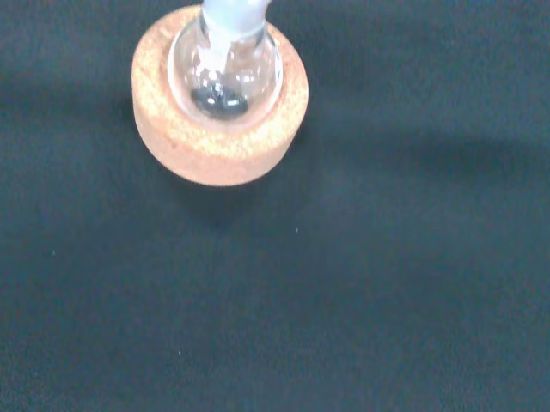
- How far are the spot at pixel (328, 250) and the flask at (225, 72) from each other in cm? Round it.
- The distance separating the spot at pixel (328, 250) and the flask at (225, 72) is roughly 9 centimeters.
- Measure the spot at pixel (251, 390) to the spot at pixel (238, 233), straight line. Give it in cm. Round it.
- The straight-line distance between the spot at pixel (251, 390) and the spot at pixel (238, 233) is 7 centimeters.
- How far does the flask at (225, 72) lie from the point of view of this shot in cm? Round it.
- The camera sees the flask at (225, 72) at a depth of 21 centimeters.
